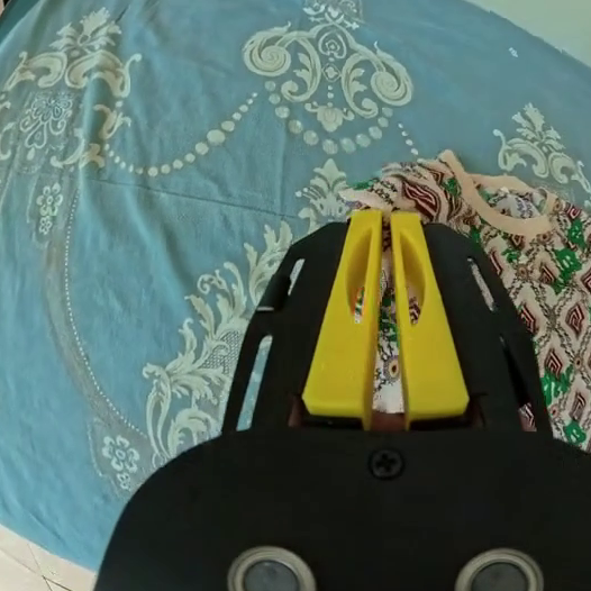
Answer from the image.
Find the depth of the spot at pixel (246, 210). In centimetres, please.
30.4 centimetres
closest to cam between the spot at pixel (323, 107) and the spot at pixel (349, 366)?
the spot at pixel (349, 366)
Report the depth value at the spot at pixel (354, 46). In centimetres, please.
33.4 centimetres
